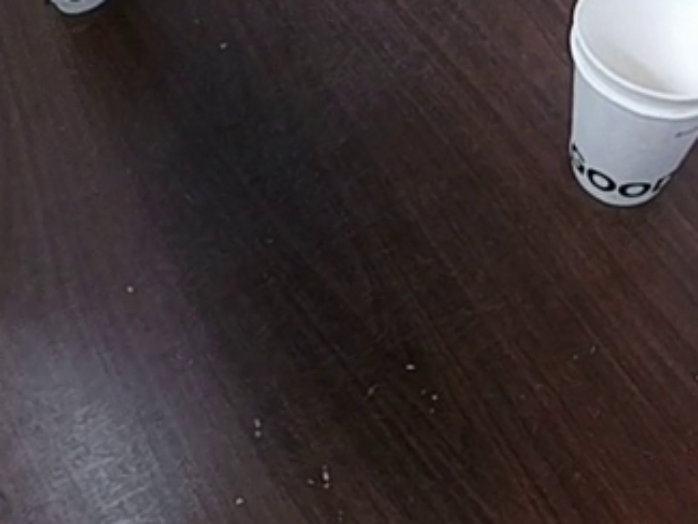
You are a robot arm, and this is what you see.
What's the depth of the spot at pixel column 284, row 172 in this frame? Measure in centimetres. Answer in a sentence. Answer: The distance from the camera to the spot at pixel column 284, row 172 is 46.5 centimetres.
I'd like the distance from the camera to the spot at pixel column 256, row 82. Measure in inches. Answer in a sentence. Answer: The z-distance from the camera to the spot at pixel column 256, row 82 is 19.8 inches.
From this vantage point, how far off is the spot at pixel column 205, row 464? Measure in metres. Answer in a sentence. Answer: In this image, the depth of the spot at pixel column 205, row 464 is roughly 0.391 metres.
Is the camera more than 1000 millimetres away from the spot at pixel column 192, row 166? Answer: no
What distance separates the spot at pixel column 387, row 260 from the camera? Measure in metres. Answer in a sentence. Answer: In camera coordinates, the spot at pixel column 387, row 260 has a depth of 0.427 metres.
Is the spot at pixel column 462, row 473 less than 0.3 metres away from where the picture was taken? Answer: no
